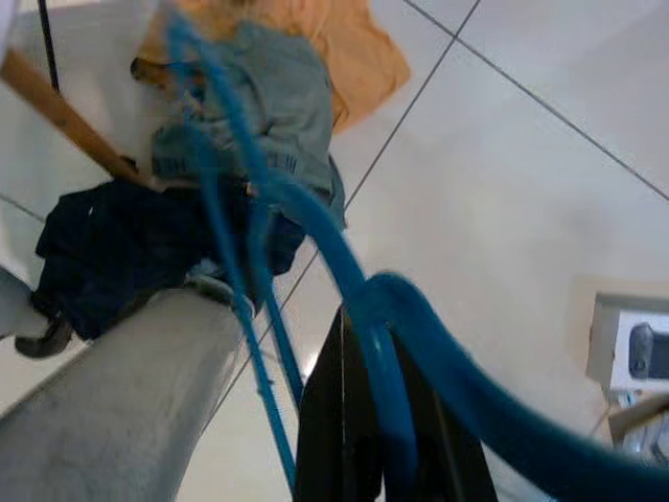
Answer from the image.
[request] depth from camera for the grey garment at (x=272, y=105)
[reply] It's about 0.587 meters away.
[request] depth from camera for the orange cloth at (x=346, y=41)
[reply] It's about 0.624 meters away.
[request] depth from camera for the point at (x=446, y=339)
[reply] It's about 0.068 meters away.
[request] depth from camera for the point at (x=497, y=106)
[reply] It's about 0.672 meters away.
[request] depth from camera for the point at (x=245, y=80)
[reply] It's about 0.584 meters away.
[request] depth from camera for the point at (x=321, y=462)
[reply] It's about 0.063 meters away.
